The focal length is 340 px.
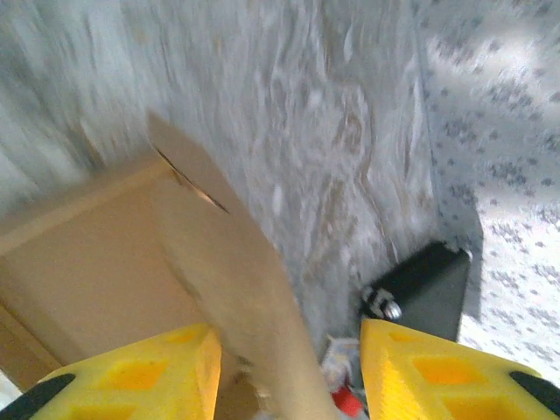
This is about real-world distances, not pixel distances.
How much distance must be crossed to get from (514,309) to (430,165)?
335 mm

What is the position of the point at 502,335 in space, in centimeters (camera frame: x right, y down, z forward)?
(45.4, 26.0, 70.5)

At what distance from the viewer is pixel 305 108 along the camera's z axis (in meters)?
0.355

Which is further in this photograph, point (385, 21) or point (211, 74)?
point (385, 21)

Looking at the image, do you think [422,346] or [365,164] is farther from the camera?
[365,164]

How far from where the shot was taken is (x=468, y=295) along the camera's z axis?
708 mm

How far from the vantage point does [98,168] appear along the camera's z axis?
25.9 cm

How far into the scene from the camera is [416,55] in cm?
43.2

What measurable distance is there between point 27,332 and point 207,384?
251mm

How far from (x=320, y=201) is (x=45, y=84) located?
0.284 meters

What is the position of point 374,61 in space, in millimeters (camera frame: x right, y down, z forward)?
(103, -170, 391)

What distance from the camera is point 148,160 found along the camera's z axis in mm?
278

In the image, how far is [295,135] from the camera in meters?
0.357

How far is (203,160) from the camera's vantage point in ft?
1.005

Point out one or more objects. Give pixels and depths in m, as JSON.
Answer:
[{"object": "black case", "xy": [429, 284], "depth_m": 0.510}]

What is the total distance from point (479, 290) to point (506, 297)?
52 millimetres

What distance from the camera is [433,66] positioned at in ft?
1.485

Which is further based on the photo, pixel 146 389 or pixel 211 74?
pixel 211 74
